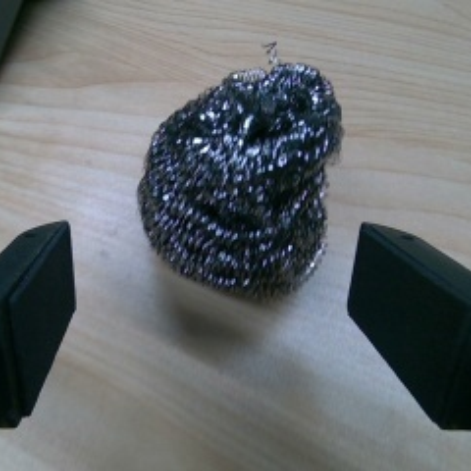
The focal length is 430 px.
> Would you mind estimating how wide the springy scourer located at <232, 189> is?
In reality, the springy scourer located at <232, 189> is 0.047 m wide.
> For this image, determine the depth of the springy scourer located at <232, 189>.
From the look of it, the springy scourer located at <232, 189> is 0.101 m from the camera.
